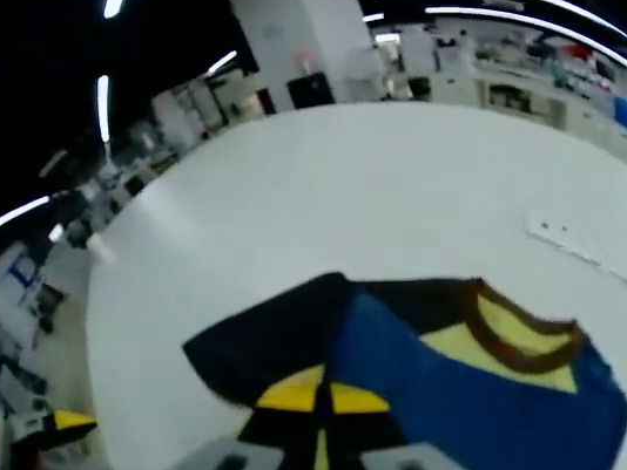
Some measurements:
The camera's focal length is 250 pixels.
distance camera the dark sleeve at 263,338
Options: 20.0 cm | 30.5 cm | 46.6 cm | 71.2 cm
20.0 cm
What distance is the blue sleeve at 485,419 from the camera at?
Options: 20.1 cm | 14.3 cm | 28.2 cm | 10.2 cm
10.2 cm
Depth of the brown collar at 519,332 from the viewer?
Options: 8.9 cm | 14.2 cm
14.2 cm
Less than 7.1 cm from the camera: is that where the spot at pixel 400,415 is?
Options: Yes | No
No
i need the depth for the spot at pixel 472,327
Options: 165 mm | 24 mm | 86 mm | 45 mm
165 mm
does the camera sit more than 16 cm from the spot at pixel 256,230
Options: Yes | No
Yes
